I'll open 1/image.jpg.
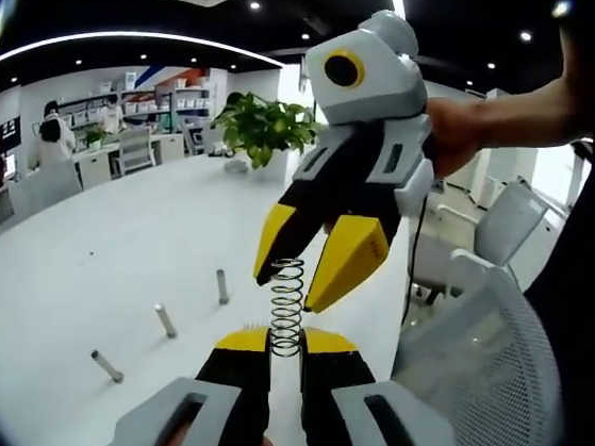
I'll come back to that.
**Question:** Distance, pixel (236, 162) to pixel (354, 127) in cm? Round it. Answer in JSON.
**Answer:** {"value_cm": 87}

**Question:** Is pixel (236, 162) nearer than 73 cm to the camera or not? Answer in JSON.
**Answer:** {"value": false}

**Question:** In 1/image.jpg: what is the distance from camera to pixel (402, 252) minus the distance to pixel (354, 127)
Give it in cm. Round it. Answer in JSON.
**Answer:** {"value_cm": 33}

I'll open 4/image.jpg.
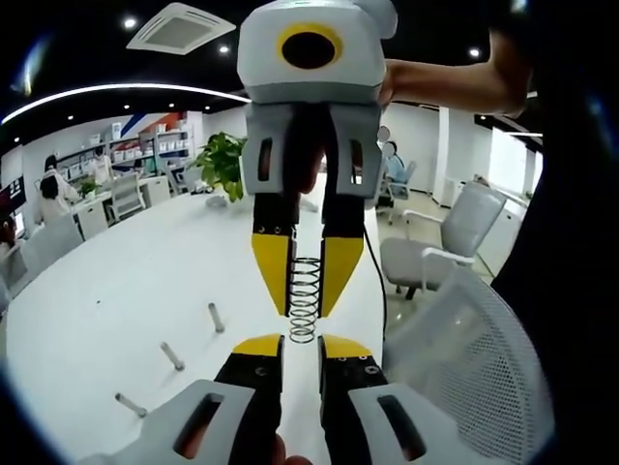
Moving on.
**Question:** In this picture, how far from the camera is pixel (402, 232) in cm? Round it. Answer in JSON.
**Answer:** {"value_cm": 267}

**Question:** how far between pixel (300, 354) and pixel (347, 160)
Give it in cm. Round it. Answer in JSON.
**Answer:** {"value_cm": 26}

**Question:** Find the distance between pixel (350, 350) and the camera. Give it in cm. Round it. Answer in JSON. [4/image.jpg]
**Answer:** {"value_cm": 9}

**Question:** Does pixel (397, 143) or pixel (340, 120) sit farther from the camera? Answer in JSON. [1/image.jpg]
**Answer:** {"value": "pixel (340, 120)"}

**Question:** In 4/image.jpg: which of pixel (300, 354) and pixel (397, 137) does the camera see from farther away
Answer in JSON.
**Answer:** {"value": "pixel (397, 137)"}

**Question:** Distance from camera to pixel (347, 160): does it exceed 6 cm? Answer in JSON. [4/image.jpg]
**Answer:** {"value": true}

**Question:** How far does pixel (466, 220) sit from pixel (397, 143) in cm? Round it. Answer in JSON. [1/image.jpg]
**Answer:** {"value_cm": 136}

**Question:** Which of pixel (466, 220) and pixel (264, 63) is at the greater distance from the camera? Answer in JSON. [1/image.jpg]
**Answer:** {"value": "pixel (264, 63)"}

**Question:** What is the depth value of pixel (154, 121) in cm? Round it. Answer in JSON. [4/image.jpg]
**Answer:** {"value_cm": 380}

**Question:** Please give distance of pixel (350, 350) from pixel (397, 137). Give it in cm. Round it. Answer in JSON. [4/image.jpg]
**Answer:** {"value_cm": 575}

